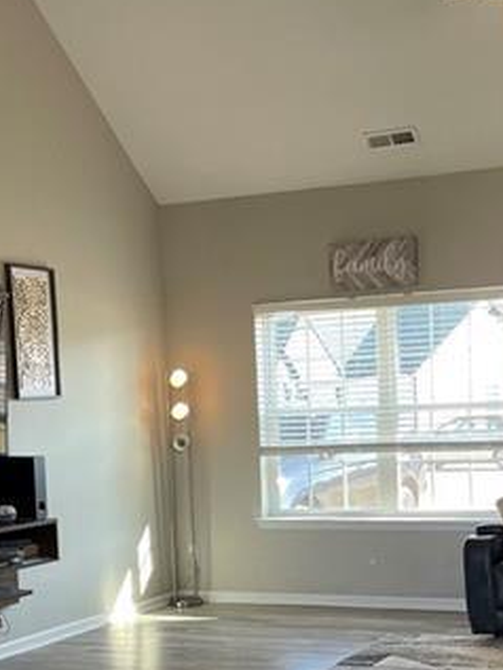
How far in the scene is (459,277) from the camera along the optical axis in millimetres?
7633

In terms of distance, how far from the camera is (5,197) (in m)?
6.86

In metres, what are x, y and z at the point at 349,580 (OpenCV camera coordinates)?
(0.69, 1.72, 7.86)

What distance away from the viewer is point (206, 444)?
8401 millimetres

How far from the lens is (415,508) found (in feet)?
25.6

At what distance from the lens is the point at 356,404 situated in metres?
8.02

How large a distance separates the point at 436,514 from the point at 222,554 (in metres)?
1.64

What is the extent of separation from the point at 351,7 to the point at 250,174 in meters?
1.74

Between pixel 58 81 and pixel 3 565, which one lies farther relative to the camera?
pixel 58 81

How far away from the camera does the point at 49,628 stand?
6.91 m

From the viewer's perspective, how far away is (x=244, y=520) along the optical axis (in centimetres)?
822

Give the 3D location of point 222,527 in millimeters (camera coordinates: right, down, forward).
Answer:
(-212, 1407, 8292)

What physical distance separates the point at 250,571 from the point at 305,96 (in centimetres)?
329

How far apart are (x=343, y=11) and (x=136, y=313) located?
8.45 feet

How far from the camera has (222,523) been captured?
8.30 metres

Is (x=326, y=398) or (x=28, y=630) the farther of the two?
(x=326, y=398)

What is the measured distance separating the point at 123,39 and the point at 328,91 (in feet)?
4.18

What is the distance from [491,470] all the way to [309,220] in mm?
2132

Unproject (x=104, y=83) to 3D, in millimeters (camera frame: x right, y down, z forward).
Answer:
(-925, -1569, 7699)

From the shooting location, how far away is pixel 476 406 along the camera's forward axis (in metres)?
7.63

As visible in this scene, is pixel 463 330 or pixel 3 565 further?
pixel 463 330
